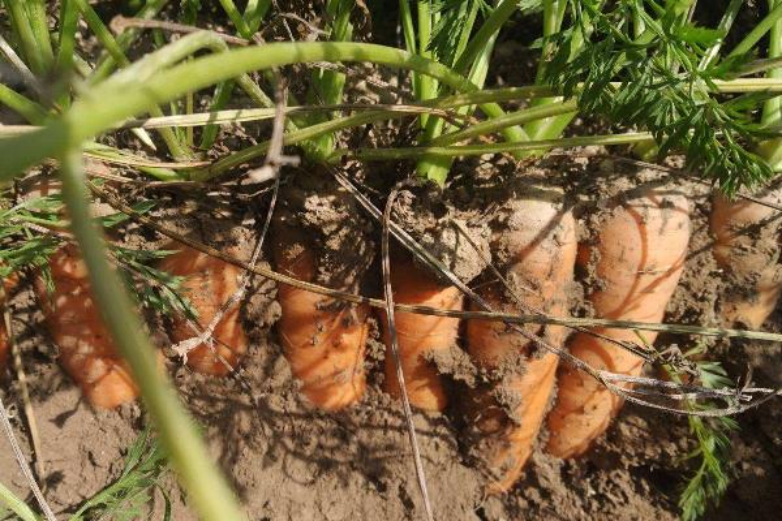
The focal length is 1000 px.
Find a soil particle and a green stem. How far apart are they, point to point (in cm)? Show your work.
Soil particle: pixel (445, 229), depth: about 42.7 cm
Green stem: pixel (488, 147), depth: about 40.8 cm
Difference across the image: about 3.7 cm
Depth difference = 42.7 - 40.8 = 1.9 cm
Total distance = sqrt(difference across the image^2 + depth difference^2) = sqrt(3.7^2 + 1.9^2) = 4.2 cm
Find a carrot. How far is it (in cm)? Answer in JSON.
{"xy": [508, 347], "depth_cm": 46.8}
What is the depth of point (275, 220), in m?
0.440
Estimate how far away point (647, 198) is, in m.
0.447
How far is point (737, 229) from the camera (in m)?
0.466
